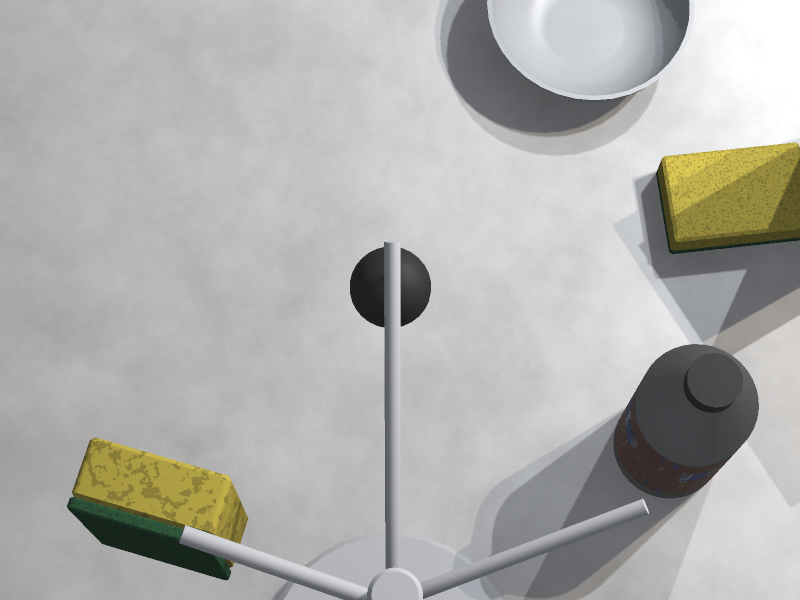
Prompt: Tell me which of the sponge near (730, 197) and the bottle near (685, 420) sits nearer to the lens.
Response: It's the bottle.

Prompt: Compare the depth of the ball near (373, 287) and the spot at (257, 217); which is closer to the camera?
Response: The ball near (373, 287), by the look of it.

Prompt: Compute the depth of the spot at (697, 583) in camera coordinates.
Response: Approximately 111.0 cm.

Prompt: From where the camera stands, is the spot at (374, 409) or the spot at (691, 397) closer?
Response: The spot at (691, 397) is nearer.

Prompt: Does the spot at (769, 395) sit beyond the 62 cm mark from the camera? Reply YES or NO.
Response: YES

